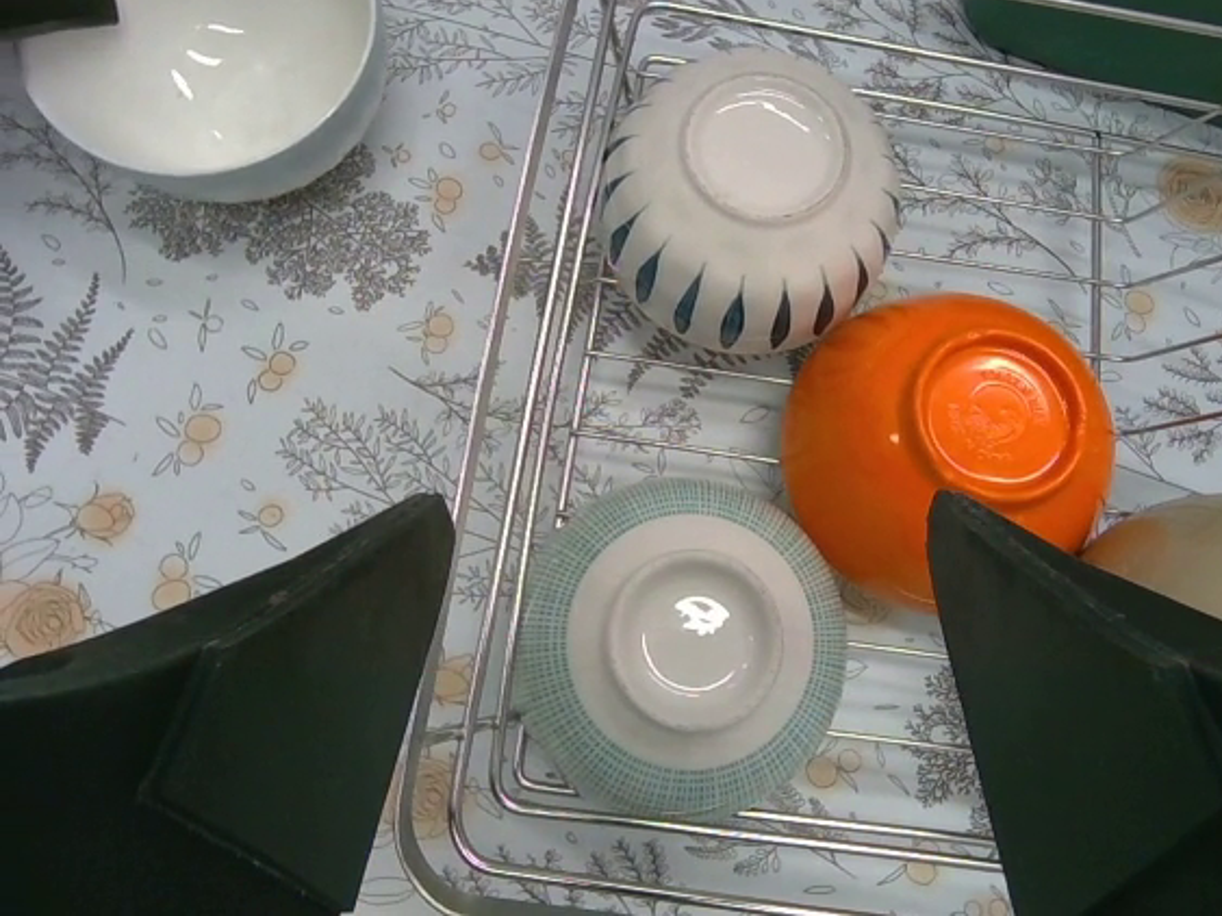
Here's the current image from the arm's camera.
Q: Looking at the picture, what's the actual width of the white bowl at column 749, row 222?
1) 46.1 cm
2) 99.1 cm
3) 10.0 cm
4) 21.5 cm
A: 3)
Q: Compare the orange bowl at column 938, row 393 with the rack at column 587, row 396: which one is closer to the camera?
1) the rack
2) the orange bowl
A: 2)
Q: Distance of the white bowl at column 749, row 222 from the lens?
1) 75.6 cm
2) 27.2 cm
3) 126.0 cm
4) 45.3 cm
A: 2)
